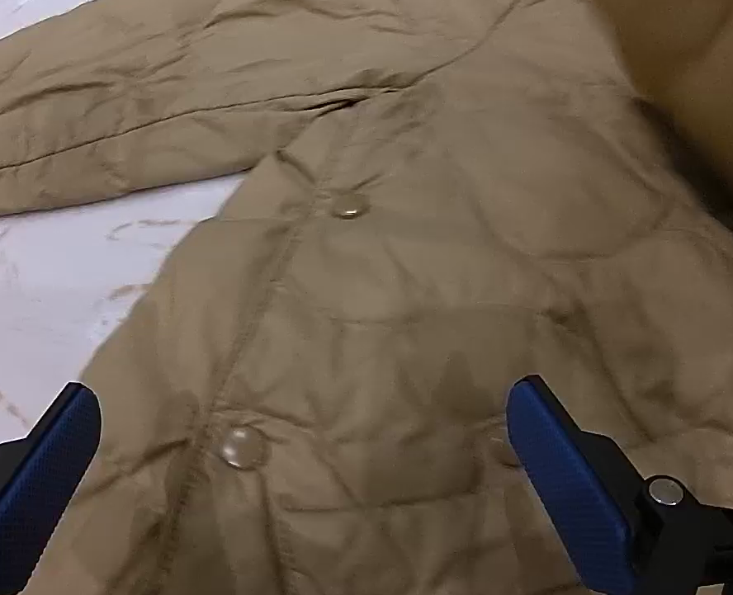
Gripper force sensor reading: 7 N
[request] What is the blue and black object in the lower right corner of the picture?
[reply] It is one of the fingers of the gripper.
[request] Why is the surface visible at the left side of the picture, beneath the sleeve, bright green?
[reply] The surface beneath the sleeve is not bright green; it is whitish with brownish marks.
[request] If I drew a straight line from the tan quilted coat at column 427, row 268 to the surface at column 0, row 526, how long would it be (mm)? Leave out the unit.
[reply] 133
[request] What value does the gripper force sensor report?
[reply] The gripper force sensor reports 7 N.
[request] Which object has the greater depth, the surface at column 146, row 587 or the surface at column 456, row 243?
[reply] surface at column 456, row 243
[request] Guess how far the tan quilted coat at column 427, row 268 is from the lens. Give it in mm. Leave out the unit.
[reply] 159
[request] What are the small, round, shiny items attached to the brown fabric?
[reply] They are snap buttons on the garment.
